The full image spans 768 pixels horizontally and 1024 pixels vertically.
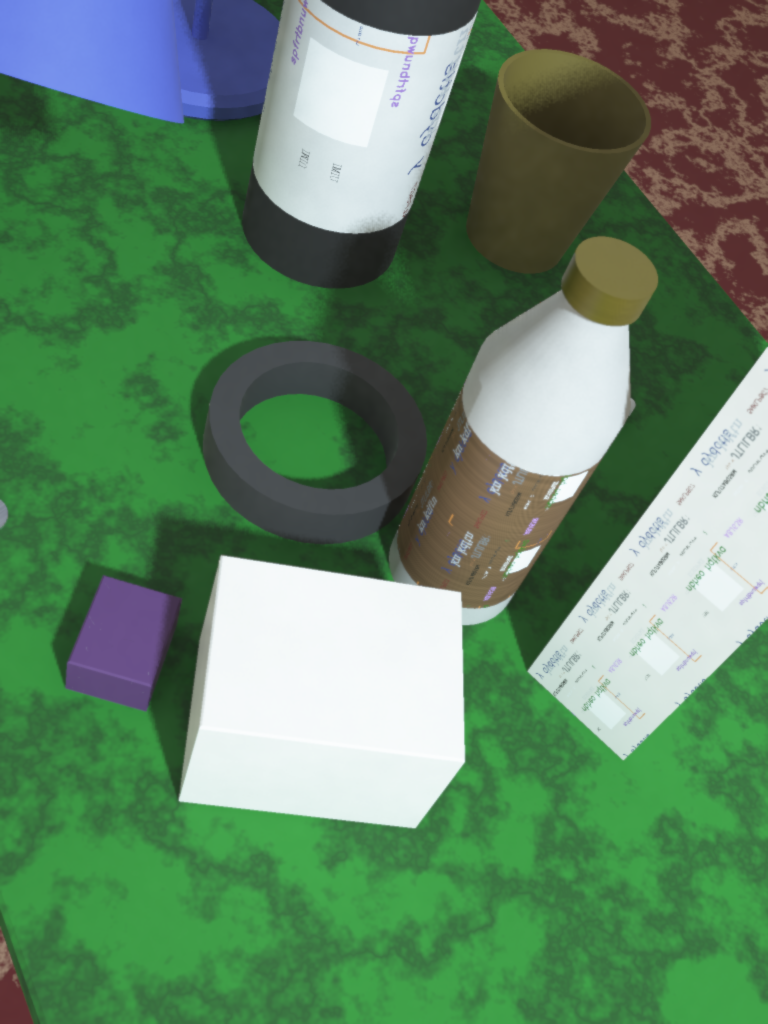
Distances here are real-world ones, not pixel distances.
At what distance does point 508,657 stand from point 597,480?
12.4cm

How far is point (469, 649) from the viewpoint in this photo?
0.524 meters

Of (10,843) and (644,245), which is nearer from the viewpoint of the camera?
(10,843)

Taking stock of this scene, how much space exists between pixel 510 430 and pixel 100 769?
204 millimetres

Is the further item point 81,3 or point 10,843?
point 10,843

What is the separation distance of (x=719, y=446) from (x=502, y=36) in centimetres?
53.8

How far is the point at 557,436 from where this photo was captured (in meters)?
0.423

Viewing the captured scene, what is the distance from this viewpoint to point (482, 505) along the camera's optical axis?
461mm

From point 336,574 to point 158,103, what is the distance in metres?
0.180

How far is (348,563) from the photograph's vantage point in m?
0.534

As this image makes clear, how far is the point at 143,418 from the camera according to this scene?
0.553 m

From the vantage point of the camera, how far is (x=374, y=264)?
2.080 feet

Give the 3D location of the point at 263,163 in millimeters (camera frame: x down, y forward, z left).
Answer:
(-178, 597, 62)

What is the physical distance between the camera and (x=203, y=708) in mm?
402

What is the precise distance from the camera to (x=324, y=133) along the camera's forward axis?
1.826ft

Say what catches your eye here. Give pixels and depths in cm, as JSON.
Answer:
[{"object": "cup", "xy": [546, 171], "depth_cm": 61.3}, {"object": "bottle", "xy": [526, 433], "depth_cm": 42.4}]

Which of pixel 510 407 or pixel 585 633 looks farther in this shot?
pixel 585 633

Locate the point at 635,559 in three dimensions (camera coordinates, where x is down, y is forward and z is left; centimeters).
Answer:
(1.8, 44.0, -9.5)
